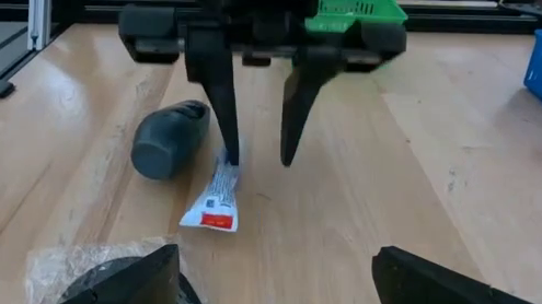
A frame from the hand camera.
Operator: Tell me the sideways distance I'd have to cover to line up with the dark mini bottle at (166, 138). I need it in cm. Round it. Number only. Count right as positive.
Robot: -6
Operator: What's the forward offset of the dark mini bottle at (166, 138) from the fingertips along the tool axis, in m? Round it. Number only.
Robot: 0.15
